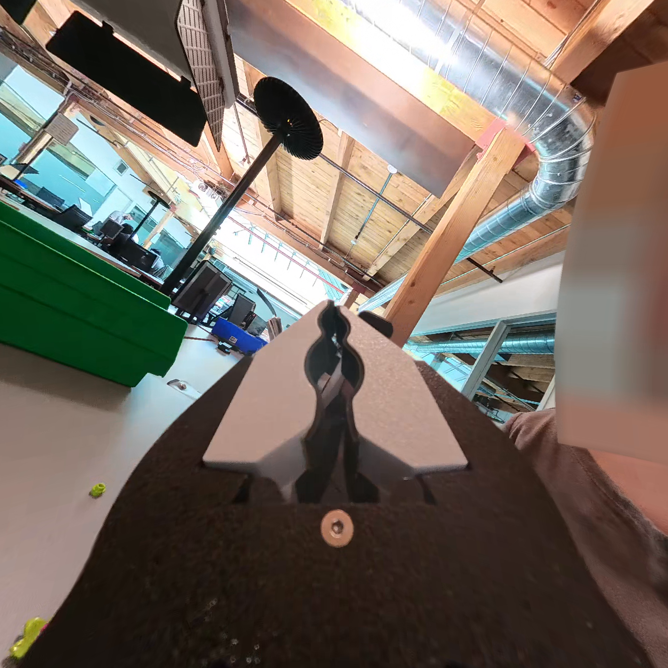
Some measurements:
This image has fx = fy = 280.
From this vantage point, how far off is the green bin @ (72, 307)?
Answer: 0.29 m.
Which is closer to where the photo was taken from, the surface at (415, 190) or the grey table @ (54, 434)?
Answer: The grey table @ (54, 434).
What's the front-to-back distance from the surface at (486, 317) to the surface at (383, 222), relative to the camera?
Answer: 1.28 m.
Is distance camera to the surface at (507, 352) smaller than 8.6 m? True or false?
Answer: True.
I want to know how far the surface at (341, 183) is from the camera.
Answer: 4.09 m.
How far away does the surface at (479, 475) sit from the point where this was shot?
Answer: 0.06 m.
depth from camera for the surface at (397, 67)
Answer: 1.86 m.
